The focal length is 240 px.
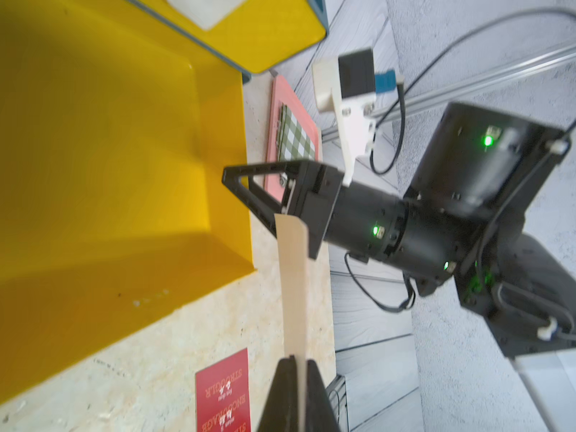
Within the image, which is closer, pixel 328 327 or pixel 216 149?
pixel 216 149

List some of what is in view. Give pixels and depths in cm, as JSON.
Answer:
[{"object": "drawer floor", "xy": [85, 149], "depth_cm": 18.4}]

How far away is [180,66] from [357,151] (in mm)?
188

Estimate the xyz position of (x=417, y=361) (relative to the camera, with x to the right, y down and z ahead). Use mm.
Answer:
(350, 371, 638)

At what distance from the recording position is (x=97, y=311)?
0.526 feet

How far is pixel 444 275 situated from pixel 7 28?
12.88 inches

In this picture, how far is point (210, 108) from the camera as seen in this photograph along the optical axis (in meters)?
0.248

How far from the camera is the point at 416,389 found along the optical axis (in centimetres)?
63.1

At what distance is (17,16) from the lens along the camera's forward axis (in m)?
0.157

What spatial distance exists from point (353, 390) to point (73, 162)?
2.685 feet

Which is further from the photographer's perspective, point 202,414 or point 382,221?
point 202,414

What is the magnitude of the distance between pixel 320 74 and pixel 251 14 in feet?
0.179

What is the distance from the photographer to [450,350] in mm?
600

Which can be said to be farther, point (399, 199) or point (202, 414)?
point (202, 414)

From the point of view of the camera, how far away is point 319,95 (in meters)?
0.179

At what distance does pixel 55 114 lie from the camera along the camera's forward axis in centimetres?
17.1

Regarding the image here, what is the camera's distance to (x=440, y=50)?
56.0 centimetres

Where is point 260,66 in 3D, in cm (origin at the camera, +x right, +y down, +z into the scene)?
(-2.3, -11.7, 20.9)
